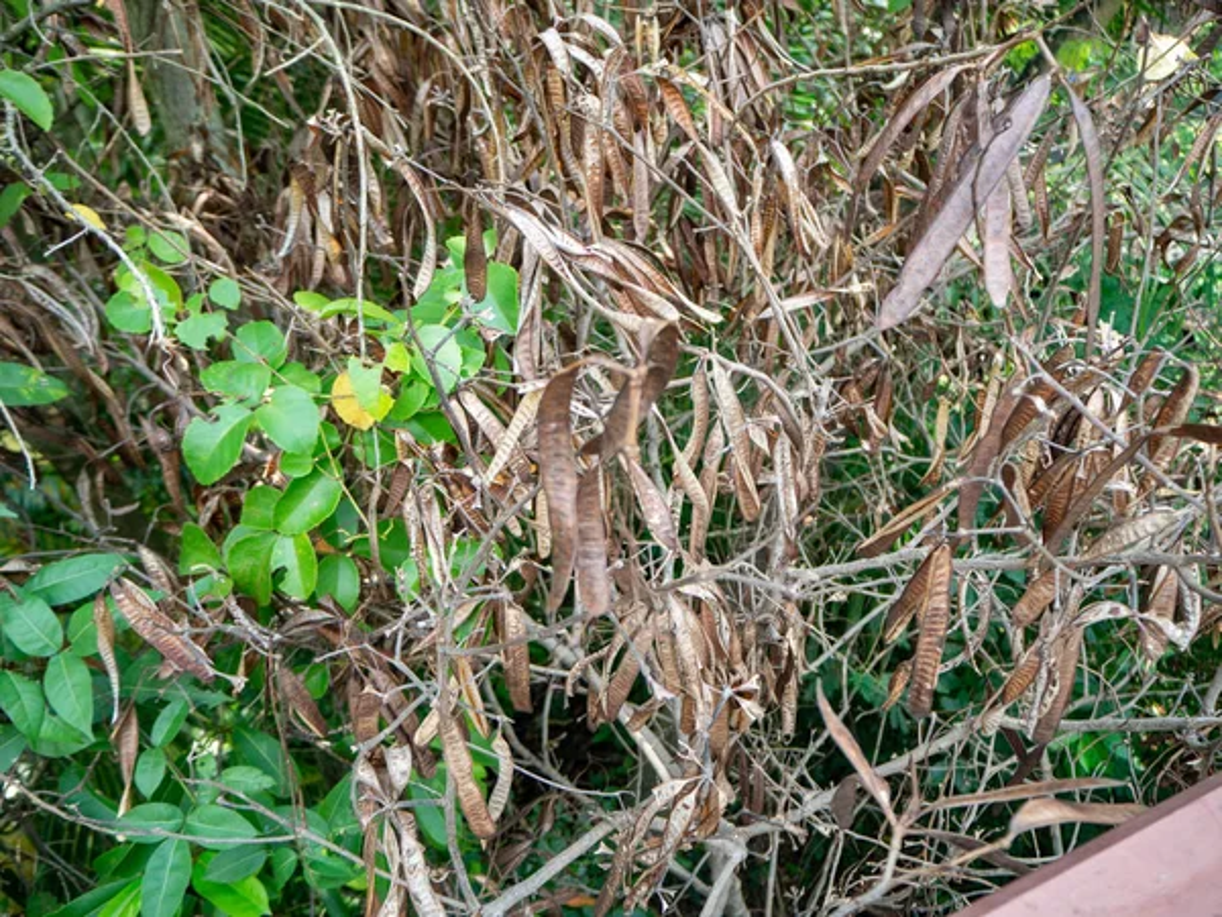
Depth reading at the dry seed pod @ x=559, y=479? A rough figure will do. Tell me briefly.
Depth: 81 cm.
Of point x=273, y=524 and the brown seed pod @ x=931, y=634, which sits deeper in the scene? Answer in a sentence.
Point x=273, y=524 is more distant.
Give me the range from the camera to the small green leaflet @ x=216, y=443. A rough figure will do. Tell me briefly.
Looks like 116 cm.
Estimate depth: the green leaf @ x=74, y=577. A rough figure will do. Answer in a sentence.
That's 123 cm.
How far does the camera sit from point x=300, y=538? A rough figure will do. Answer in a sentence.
I'd estimate 119 cm.
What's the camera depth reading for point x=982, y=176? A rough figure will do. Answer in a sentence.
It's 89 cm away.
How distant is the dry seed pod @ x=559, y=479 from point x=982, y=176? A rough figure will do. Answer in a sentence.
I'd say 29 cm.
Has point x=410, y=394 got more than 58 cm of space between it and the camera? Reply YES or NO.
YES
